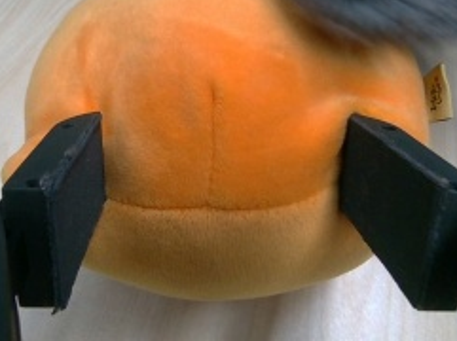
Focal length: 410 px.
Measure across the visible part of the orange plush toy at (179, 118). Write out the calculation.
Real size: about 8.7 cm
Edges: (49, 41), (346, 218)
Apparent size = sqrt((346 - 49)^2 + (218 - 41)^2) = 346 px
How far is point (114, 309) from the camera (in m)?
0.155
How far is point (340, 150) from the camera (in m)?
0.095
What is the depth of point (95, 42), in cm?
9.8
